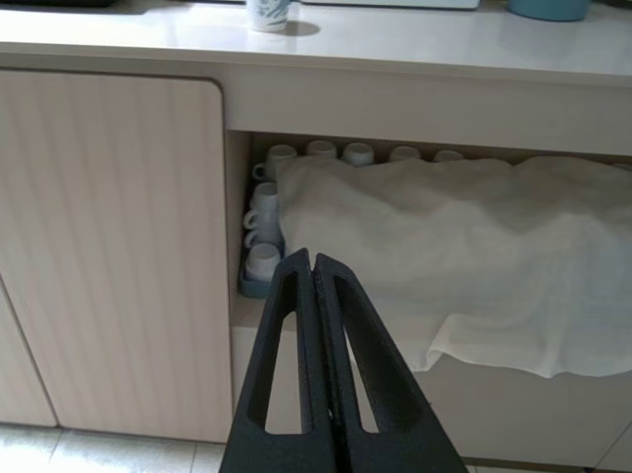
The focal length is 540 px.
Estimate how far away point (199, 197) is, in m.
0.796
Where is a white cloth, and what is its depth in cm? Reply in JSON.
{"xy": [472, 253], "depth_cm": 93.8}
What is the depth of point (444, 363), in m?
1.004
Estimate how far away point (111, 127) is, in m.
0.733
